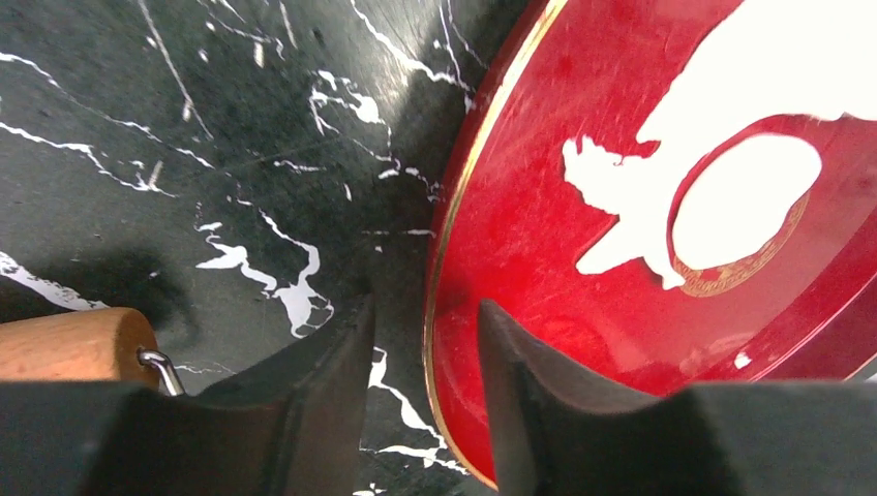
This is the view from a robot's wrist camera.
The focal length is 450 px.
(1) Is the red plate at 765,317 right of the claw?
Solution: yes
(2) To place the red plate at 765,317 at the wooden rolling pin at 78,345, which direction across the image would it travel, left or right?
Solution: left
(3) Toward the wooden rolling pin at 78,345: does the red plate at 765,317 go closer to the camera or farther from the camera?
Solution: closer
